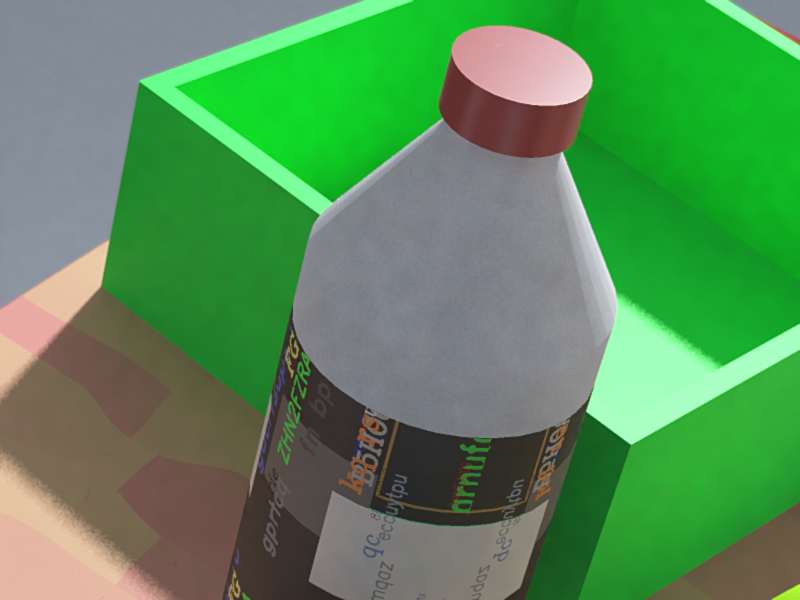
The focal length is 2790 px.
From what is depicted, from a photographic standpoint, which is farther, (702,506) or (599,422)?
(702,506)

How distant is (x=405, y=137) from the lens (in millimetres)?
853

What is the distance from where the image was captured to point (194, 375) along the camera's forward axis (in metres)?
0.764

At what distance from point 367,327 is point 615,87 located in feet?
1.048

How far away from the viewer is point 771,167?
85.5 centimetres

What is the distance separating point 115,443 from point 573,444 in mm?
160

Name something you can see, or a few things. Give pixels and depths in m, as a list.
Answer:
- bottle (437,352): 0.582 m

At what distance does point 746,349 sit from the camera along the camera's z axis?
825 millimetres

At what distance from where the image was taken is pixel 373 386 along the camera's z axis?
59.1 cm

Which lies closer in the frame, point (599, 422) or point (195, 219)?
point (599, 422)

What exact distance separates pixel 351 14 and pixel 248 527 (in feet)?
0.679

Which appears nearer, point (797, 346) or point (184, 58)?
point (797, 346)

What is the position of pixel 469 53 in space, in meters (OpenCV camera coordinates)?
(0.014, -0.051, 0.578)

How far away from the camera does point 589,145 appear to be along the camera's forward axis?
898 mm

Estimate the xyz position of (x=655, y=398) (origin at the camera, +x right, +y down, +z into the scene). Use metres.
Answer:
(0.073, 0.028, 0.796)

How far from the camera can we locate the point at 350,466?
0.604m

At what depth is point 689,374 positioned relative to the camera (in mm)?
809
